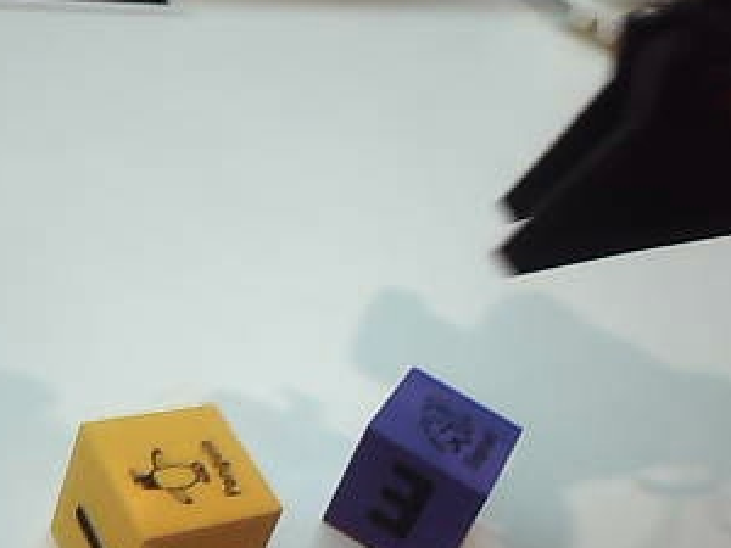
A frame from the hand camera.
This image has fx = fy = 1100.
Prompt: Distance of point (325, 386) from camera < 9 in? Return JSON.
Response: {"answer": false}

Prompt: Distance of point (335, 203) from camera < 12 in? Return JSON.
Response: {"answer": false}

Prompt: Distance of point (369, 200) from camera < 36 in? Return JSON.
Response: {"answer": true}

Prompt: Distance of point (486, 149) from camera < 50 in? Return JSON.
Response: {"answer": true}

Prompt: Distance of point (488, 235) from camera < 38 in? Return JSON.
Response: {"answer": true}

